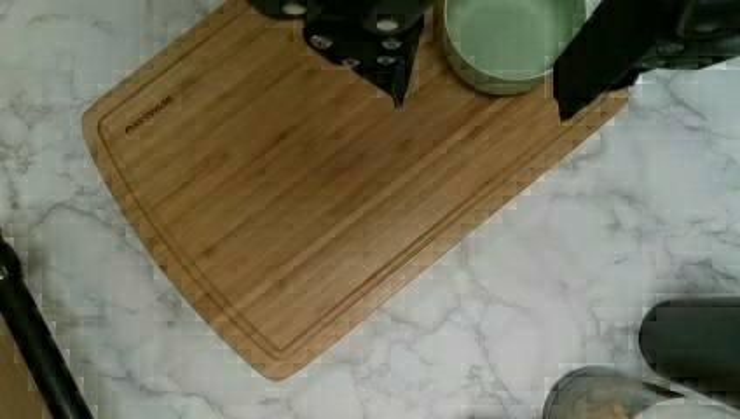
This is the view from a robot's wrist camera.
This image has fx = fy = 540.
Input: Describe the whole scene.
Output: A wooden cutting board lies at an angle on a white marble-patterned surface, with a green bowl near its upper edge. Black gripper fingers reach in from the top. Dark objects and a clear container are partly visible around the lower edges.
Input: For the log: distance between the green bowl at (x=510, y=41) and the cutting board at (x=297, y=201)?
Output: approximately 22.7 centimetres
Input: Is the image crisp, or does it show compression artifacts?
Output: It is a bit soft, with blocky compression artifacts visible in places.
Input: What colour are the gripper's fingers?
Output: Black
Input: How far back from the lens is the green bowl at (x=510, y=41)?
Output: approximately 45.9 centimetres
